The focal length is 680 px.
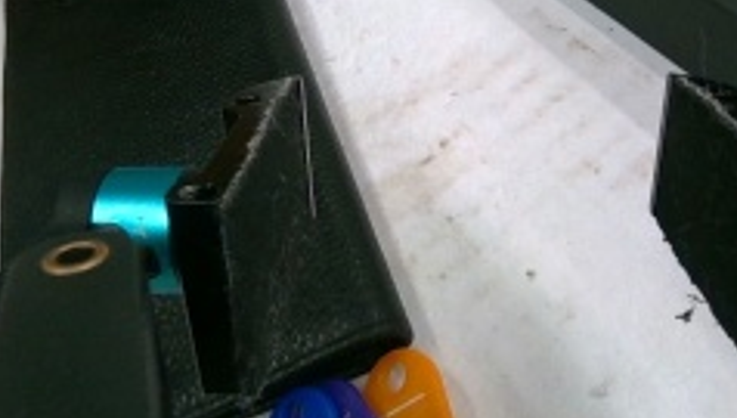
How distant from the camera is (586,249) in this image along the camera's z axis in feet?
0.542

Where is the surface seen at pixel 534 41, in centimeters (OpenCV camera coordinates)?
(5.3, -5.3, 20.8)

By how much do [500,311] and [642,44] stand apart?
3.84 inches

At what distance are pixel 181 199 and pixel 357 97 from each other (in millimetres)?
141

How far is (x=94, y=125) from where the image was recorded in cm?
21.6

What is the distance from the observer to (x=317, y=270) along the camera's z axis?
0.540 feet

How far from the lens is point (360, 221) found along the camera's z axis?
0.173 meters

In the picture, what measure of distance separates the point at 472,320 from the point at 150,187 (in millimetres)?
97

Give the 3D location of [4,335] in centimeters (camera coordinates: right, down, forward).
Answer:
(-3.2, 1.1, 6.4)

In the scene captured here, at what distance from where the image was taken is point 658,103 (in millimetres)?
184

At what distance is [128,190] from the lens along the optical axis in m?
0.087

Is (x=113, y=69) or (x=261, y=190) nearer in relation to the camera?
(x=261, y=190)

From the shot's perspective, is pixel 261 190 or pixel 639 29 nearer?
pixel 261 190

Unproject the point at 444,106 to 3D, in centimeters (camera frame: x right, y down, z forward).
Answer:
(2.3, -3.1, 20.1)

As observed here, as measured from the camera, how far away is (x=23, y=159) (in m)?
0.218

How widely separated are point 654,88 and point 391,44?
85 millimetres

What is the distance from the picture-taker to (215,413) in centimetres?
15.8

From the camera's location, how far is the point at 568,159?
0.181 metres

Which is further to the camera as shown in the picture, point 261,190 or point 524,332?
point 524,332

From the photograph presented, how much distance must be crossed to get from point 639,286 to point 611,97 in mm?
60

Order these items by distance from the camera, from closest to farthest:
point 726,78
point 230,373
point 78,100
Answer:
point 230,373, point 726,78, point 78,100

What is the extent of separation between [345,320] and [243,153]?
0.256ft

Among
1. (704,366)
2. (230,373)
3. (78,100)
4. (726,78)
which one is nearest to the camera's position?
(230,373)
